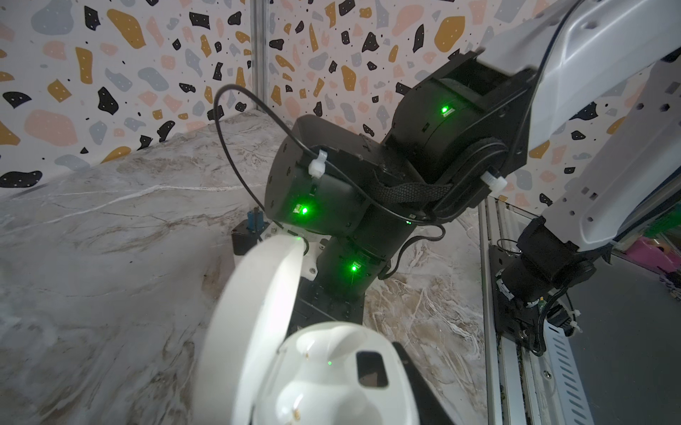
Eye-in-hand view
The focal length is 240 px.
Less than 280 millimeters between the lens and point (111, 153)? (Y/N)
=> N
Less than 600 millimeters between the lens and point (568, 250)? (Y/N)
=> Y
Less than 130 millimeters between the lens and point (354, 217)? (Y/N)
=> N
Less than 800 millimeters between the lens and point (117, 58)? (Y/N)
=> Y
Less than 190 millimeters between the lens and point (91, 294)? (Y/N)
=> N
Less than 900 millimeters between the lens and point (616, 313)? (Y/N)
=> Y
